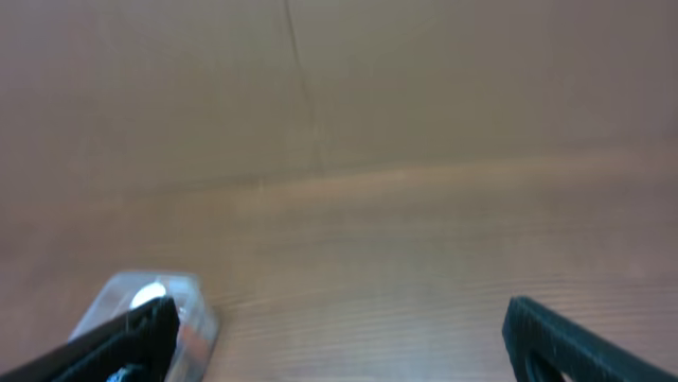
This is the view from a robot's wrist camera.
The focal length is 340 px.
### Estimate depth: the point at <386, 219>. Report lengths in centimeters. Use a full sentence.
The camera sees the point at <386, 219> at a depth of 56.9 centimeters.

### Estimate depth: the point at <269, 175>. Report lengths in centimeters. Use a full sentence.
The camera sees the point at <269, 175> at a depth of 69.6 centimeters.

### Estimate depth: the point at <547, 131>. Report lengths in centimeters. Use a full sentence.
The camera sees the point at <547, 131> at a depth of 60.6 centimeters.

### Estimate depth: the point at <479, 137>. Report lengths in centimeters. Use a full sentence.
The camera sees the point at <479, 137> at a depth of 61.9 centimeters.

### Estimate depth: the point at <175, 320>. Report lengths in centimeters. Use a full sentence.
The camera sees the point at <175, 320> at a depth of 9.6 centimeters.

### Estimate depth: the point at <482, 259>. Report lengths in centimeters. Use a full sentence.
The camera sees the point at <482, 259> at a depth of 48.6 centimeters.

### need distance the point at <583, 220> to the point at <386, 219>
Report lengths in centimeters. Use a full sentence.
The direct distance between the point at <583, 220> and the point at <386, 219> works out to 28.9 centimeters.

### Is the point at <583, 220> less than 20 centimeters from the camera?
No.

